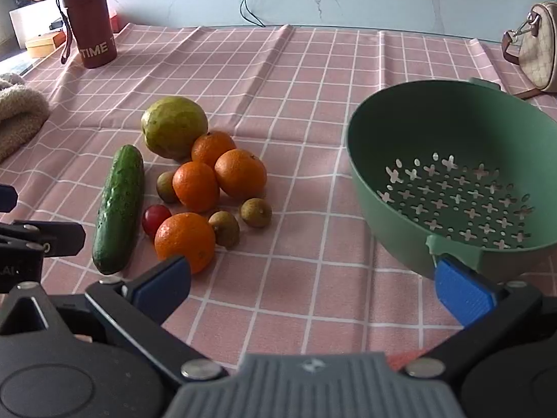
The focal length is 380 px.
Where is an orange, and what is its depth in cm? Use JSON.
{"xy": [188, 235], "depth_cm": 25.6}
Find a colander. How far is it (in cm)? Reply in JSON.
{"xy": [460, 169], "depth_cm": 35.8}
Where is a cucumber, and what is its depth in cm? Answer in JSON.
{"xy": [121, 203], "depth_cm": 29.0}
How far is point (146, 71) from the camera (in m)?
0.55
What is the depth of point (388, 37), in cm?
62.0
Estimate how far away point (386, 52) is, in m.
0.57
